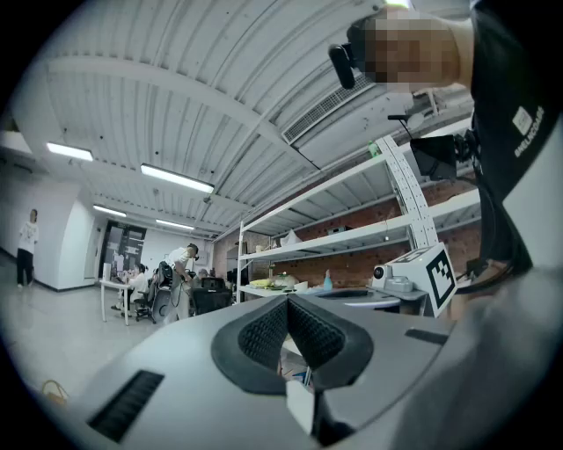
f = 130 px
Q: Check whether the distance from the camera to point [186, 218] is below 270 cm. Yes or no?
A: No
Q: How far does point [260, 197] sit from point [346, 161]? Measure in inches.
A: About 82.7 in apart.
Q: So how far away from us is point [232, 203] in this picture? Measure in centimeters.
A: I'd say 312.2 cm.
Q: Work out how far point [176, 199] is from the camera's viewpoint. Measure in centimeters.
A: Depth: 303.7 cm.
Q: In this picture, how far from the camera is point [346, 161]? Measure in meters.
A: Somewhere near 1.449 m.
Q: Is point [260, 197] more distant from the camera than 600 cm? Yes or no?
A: No
